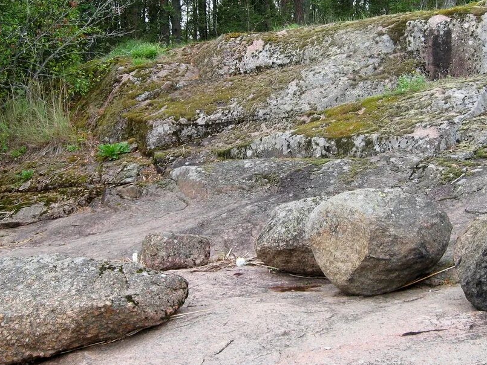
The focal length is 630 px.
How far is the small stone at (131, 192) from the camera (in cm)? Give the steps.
Endpoints: (117, 194), (142, 190)
True size: about 28.6 cm
Size in pixels = sqrt((142 - 117)^2 + (194 - 190)^2) = 25 px
Depth = focal length * true size / size in pixels = 630 * 28.6 / 25 = 720.7 cm
